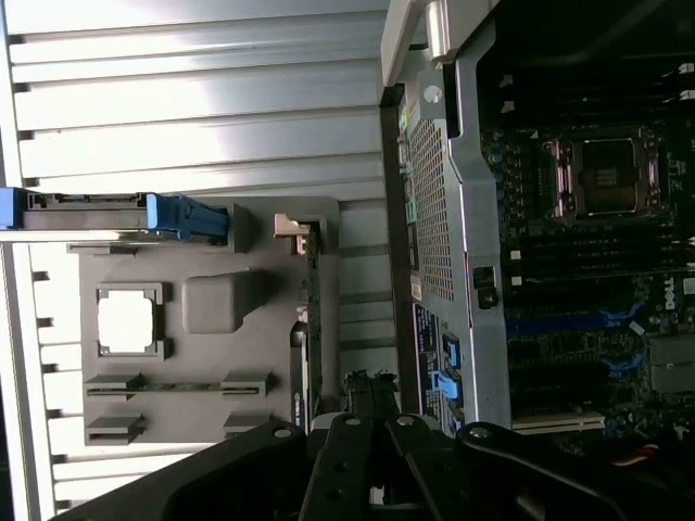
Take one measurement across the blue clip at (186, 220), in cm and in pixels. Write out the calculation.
Real size ≈ 2.4 cm
Edges: (185, 240), (189, 198)
Size in the image = √((189 − 185)² + (240 − 198)²) = 42 px
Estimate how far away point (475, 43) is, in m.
0.209
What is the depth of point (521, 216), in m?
0.345
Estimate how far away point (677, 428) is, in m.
0.353
